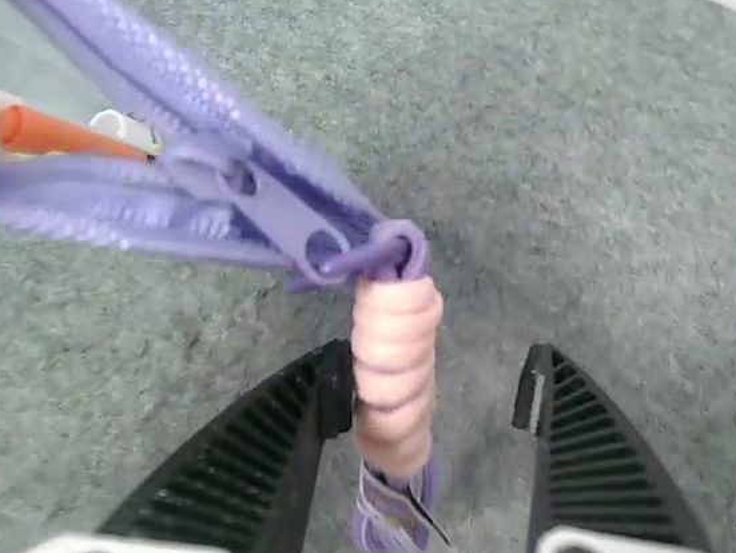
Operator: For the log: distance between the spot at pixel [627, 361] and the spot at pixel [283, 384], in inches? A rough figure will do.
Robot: 8 inches
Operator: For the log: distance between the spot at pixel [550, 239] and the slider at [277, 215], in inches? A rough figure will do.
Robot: 8 inches
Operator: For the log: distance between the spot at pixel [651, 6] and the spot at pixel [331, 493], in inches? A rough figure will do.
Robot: 12 inches
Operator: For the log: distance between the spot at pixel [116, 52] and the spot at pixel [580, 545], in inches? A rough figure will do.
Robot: 4 inches
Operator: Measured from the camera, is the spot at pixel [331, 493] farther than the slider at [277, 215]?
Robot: yes
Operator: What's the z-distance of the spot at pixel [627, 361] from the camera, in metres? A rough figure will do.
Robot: 0.26 metres
